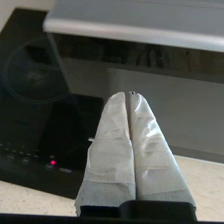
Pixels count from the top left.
Question: What's the camera's distance to the small red light at (x=53, y=162)? I need it in inches.
Answer: 13.6 inches.

Question: What's the depth of the spot at (x=1, y=3) in this frame? I need it in inches.
Answer: 20.5 inches.

Question: Which one is closer to the lens, the spot at (x=25, y=50) or the spot at (x=77, y=130), in this image?
Answer: The spot at (x=77, y=130).

Question: Give the depth of the spot at (x=10, y=136) relative to the camera. I need it in inches.
Answer: 14.6 inches.

